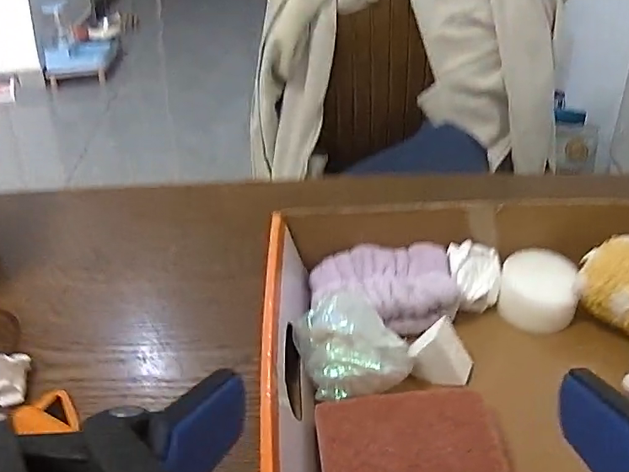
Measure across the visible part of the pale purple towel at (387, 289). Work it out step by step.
Real size: about 9.3 cm
Edge pixels: (311, 292), (457, 287)
Apparent size = sqrt((457 - 311)^2 + (292 - 287)^2) = 146 px
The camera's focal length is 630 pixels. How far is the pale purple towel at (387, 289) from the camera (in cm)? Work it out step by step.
Distance = focal length * real size / apparent size = 630 * 9.3 / 146 = 40.1 cm
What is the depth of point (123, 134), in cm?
202.5
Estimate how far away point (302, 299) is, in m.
0.399
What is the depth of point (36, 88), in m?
2.298
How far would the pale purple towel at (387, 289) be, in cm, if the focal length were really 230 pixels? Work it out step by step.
Distance = focal length * real size / apparent size = 230 * 9.3 / 146 = 14.7 cm
